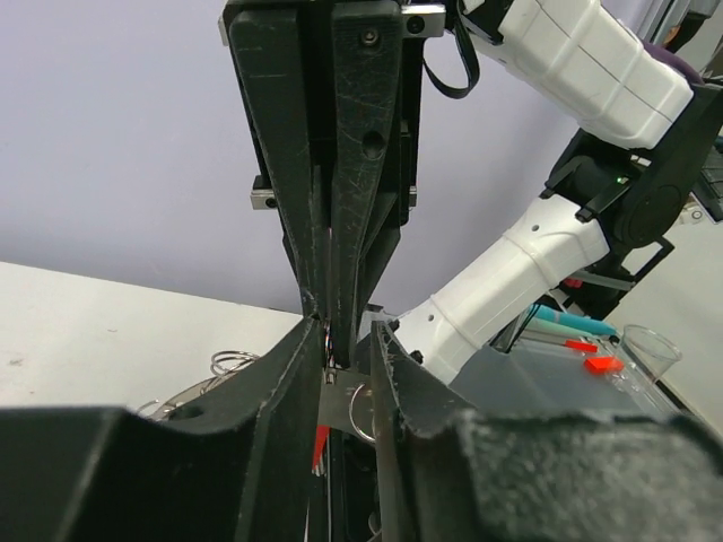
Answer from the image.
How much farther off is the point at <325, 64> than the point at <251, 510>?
The point at <325, 64> is farther by 3.4 inches.
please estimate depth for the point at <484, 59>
It's roughly 22.2 inches from the lens.
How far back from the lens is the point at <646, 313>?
Looks like 85.5 inches.
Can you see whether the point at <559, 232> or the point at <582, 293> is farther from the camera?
The farther one is the point at <582, 293>.
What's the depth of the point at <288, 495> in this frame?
That's 3.8 inches.
